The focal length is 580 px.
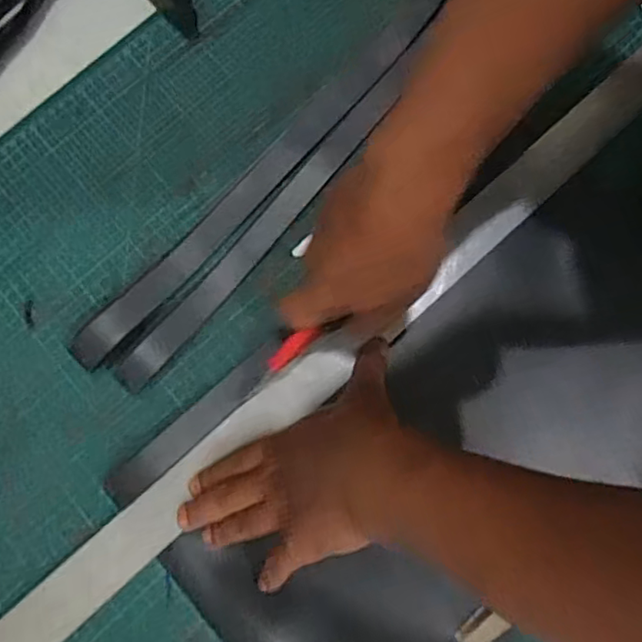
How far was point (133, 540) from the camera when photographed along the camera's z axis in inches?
16.44

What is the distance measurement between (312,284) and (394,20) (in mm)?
263

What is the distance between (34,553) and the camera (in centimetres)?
41.8

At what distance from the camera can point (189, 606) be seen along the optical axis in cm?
42.4

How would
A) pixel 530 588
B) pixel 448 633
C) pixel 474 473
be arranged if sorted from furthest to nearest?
pixel 448 633 → pixel 474 473 → pixel 530 588

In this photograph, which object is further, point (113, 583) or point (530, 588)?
point (113, 583)

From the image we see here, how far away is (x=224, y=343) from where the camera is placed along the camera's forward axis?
435mm

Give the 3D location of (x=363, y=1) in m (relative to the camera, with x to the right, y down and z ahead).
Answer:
(0.035, -0.275, 0.464)

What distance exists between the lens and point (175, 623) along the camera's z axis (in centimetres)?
42.2

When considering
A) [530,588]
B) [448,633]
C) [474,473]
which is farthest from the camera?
[448,633]

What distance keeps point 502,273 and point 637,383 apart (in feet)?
0.398

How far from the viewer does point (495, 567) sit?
0.251 metres

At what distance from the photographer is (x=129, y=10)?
0.459m

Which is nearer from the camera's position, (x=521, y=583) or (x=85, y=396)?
(x=521, y=583)

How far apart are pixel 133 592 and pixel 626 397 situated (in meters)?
0.374

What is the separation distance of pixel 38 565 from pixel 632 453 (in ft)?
1.406

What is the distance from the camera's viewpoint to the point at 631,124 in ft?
1.611

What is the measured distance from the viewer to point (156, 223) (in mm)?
446

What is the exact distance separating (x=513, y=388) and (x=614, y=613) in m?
0.225

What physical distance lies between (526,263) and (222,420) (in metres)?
0.252

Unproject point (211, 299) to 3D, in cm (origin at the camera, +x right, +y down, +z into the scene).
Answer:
(-8.4, -2.0, 43.5)

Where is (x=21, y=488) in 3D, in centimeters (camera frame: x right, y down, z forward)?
(-21.7, 11.7, 42.7)

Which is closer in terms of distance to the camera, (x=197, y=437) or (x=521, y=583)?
(x=521, y=583)
